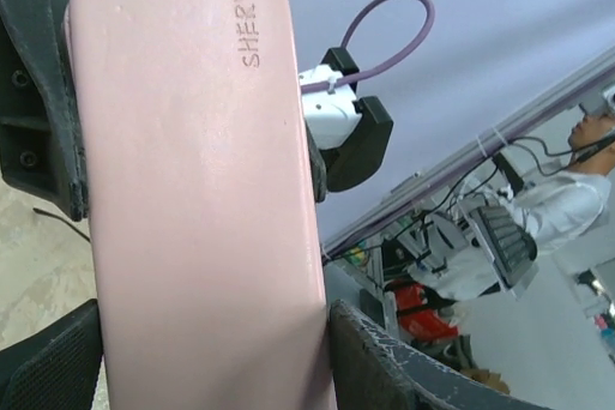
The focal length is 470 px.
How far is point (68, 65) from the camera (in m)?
0.145
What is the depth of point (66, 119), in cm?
13.5
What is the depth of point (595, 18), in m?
0.717
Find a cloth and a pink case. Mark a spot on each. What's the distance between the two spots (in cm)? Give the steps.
Cloth: at (558, 210), depth: about 166.2 cm
Pink case: at (206, 246), depth: about 12.9 cm
Gap across the image: about 113.8 cm
Depth gap = 166.2 - 12.9 = 153.3 cm
Straight-line distance = sqrt(gap across the image^2 + depth gap^2) = sqrt(113.8^2 + 153.3^2) = 190.9 cm
